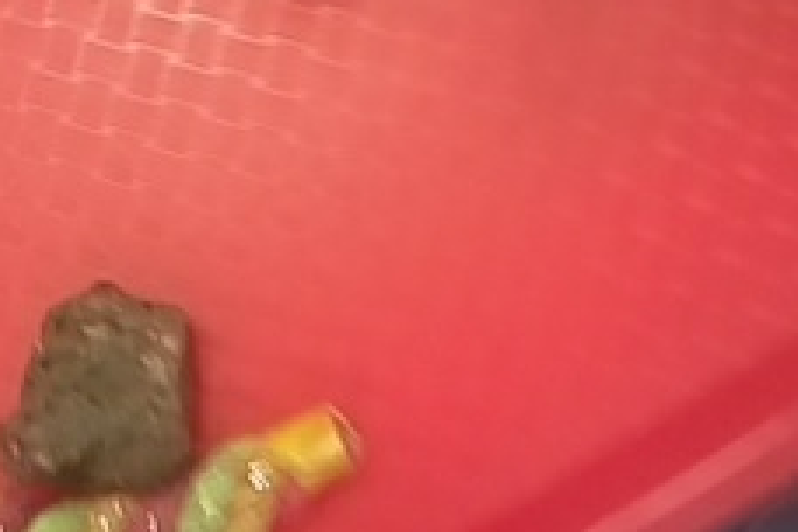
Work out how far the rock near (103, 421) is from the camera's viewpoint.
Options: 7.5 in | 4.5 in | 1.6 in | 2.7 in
7.5 in
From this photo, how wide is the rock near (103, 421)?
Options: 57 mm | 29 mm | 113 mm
29 mm
